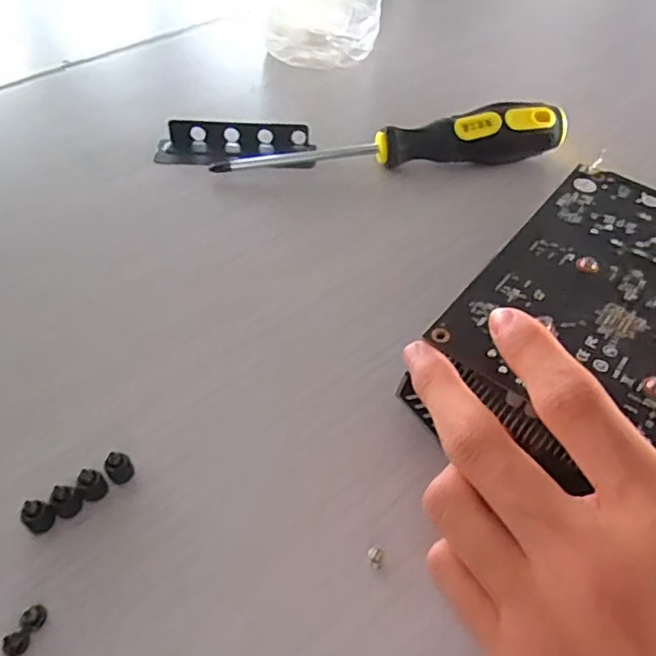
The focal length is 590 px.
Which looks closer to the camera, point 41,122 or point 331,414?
point 331,414

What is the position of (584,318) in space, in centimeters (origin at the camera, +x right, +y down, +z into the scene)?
(9.8, -0.4, 22.6)

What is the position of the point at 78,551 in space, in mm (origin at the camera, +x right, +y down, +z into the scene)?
(-84, 75, 200)

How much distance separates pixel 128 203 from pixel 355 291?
0.458ft

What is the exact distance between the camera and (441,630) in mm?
183

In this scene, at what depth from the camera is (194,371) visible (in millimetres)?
250

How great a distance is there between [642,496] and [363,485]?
0.314 feet

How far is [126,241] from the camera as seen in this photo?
30.6 cm

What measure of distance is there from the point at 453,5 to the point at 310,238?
0.321m

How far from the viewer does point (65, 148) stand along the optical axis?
1.190ft

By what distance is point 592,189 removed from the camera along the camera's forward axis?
0.279 m

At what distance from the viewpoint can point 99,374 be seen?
248mm

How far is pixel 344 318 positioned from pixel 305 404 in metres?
0.051

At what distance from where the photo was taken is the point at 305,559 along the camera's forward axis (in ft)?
0.659

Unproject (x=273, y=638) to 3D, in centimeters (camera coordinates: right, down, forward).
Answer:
(-1.7, 9.8, 18.6)

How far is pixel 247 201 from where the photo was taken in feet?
1.072

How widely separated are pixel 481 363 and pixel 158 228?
18.9 centimetres

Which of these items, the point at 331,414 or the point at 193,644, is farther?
the point at 331,414

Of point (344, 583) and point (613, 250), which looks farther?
point (613, 250)

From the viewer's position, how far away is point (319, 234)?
312mm

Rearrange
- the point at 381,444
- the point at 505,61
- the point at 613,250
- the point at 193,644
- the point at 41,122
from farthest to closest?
the point at 505,61 > the point at 41,122 > the point at 613,250 > the point at 381,444 > the point at 193,644

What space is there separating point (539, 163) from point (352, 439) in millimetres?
223

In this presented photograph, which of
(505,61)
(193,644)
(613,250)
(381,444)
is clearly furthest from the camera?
(505,61)
